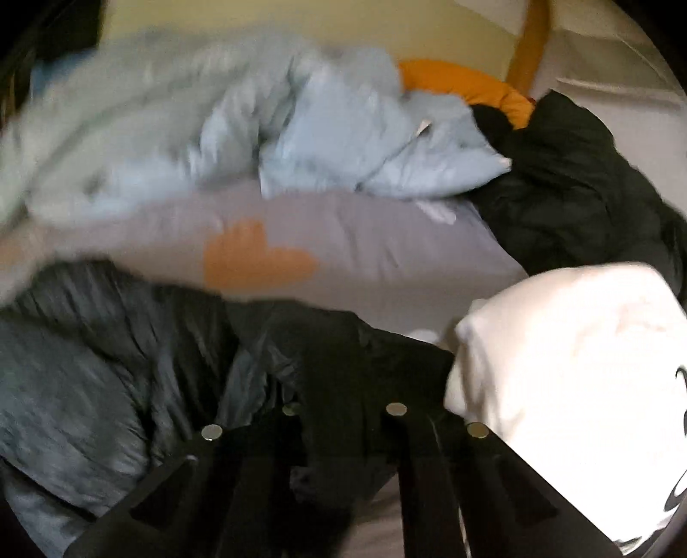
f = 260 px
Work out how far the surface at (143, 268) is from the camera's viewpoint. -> 9.6 inches
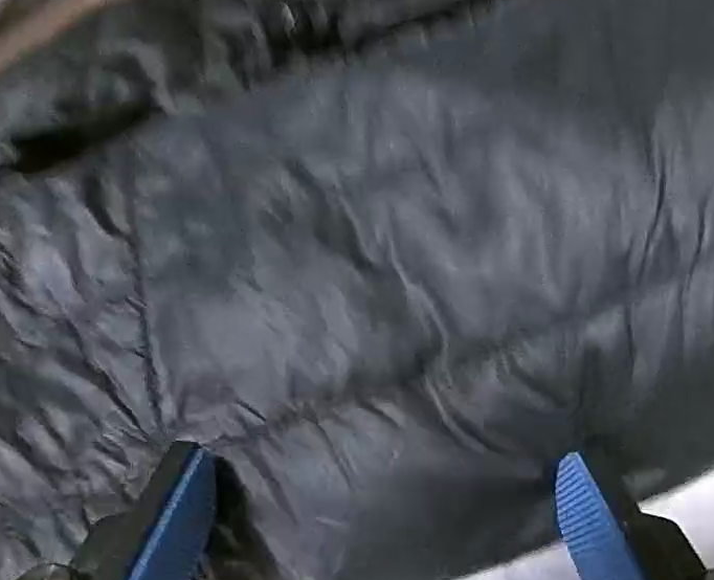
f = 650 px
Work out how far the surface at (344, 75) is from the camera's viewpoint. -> 6.1 inches
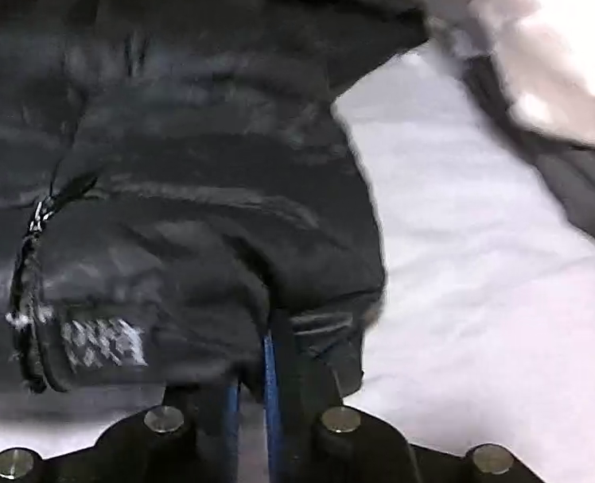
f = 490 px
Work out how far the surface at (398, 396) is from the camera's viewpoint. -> 5.7 inches
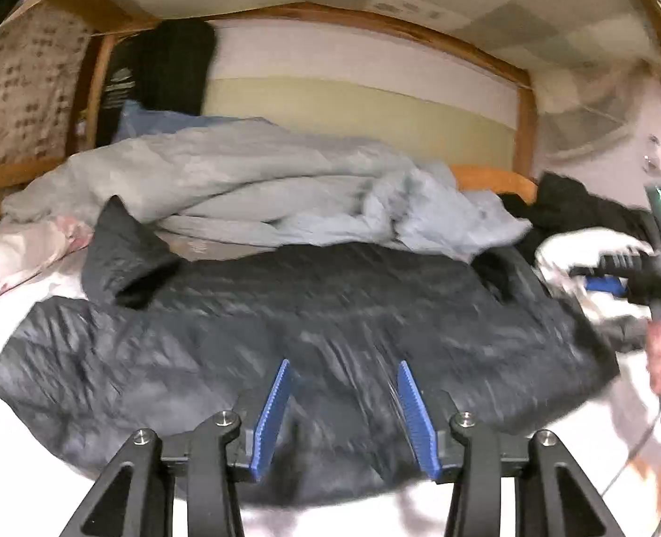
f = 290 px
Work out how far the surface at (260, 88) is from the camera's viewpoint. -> 37.5 inches
